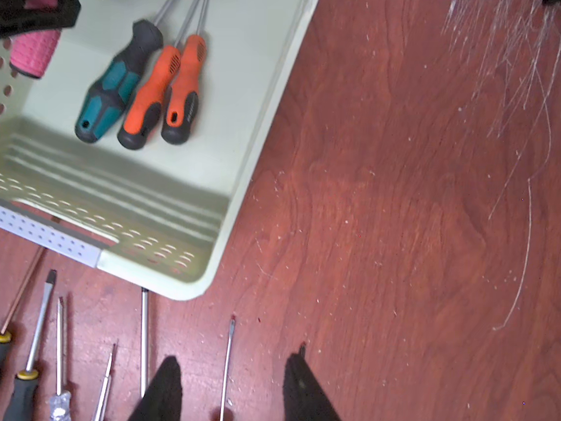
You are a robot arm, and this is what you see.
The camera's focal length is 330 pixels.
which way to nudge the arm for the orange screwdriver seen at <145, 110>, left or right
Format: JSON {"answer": "left"}
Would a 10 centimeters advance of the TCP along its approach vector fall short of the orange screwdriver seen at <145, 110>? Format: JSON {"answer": true}
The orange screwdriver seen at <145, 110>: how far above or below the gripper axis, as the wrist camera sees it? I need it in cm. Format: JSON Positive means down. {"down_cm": -2.5}
